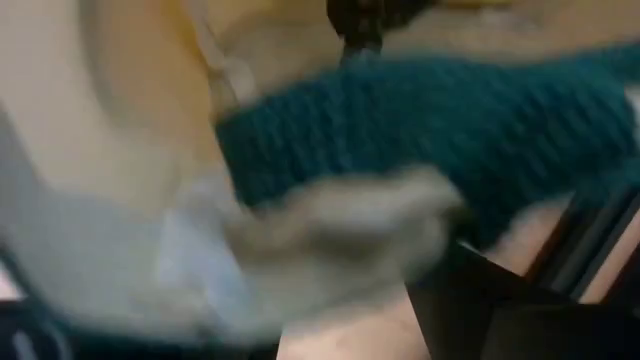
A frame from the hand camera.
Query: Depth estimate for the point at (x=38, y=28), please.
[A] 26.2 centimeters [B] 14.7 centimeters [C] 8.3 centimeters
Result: [B]
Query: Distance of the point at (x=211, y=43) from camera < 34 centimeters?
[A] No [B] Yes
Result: [B]
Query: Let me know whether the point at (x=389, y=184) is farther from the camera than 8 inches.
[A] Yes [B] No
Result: [B]
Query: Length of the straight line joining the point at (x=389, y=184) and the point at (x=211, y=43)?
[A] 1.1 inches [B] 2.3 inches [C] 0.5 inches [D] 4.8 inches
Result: [D]
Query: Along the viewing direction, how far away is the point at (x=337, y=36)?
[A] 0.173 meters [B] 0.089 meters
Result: [A]
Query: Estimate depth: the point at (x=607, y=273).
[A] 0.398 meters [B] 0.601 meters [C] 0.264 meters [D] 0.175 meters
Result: [D]
